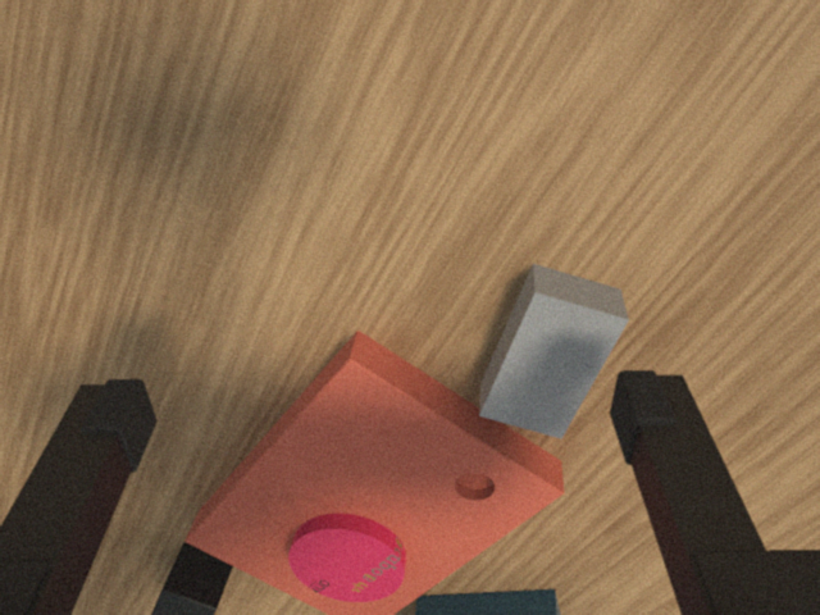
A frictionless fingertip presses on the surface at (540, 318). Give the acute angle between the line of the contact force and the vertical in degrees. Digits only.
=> 0
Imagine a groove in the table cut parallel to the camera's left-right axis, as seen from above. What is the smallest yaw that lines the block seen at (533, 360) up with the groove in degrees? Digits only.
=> 75
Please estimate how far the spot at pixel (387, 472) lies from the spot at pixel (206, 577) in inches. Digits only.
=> 4
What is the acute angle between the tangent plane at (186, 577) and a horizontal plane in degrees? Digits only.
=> 90
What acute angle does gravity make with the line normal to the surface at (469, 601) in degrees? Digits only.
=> 90
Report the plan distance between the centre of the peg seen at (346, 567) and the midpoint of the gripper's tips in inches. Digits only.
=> 4
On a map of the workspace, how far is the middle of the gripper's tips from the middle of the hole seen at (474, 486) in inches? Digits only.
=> 3
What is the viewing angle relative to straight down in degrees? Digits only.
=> 35
